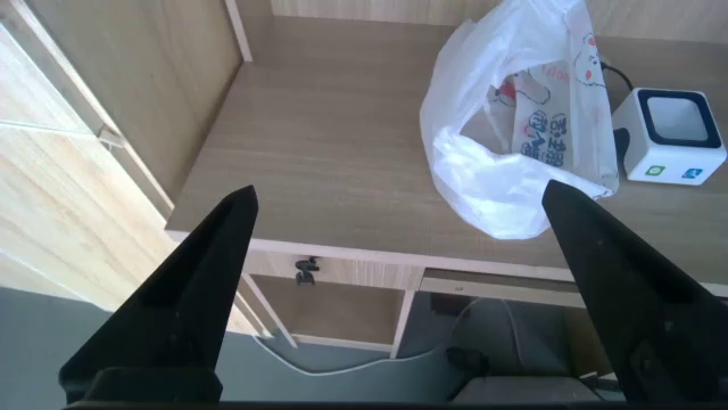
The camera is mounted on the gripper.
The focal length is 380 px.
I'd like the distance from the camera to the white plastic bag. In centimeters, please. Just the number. 55.0
